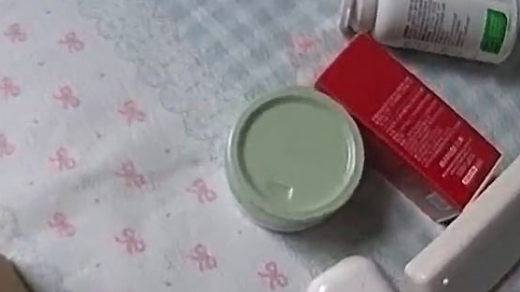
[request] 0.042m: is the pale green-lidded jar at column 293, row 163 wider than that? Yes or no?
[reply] Yes
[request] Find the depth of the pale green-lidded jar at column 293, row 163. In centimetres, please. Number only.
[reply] 28.7
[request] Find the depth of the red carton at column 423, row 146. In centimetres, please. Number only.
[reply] 28.9
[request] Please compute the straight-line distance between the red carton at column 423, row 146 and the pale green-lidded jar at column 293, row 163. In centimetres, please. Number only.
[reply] 7.0
